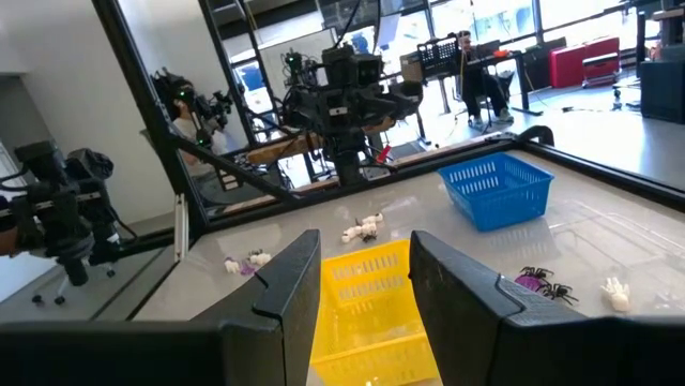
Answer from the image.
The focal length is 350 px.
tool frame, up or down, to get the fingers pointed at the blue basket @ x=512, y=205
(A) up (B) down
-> (B) down
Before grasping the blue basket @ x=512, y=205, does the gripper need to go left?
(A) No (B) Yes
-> (A) No
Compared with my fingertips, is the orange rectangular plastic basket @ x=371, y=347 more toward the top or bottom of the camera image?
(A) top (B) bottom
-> (B) bottom
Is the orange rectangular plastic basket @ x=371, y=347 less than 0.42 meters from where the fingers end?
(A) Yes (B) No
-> (A) Yes
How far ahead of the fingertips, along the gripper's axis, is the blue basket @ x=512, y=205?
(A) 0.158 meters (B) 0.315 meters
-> (B) 0.315 meters
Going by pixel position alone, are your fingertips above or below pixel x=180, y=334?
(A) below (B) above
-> (B) above
